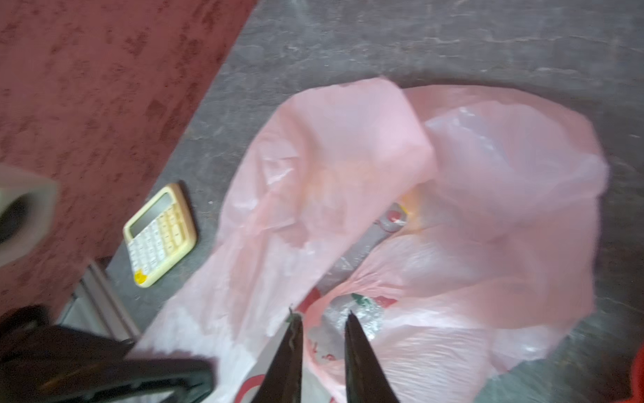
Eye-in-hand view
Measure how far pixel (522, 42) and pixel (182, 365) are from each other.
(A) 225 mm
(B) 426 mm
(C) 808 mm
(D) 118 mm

(B) 426 mm

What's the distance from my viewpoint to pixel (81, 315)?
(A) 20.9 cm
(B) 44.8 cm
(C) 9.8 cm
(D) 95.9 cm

(B) 44.8 cm

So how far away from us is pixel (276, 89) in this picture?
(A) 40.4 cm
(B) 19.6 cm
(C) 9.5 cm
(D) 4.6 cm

(A) 40.4 cm

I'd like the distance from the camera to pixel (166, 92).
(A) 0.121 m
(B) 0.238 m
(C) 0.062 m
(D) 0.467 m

(D) 0.467 m

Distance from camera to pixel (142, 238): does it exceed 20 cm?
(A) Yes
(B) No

(A) Yes

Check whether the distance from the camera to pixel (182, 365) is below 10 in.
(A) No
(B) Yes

(B) Yes

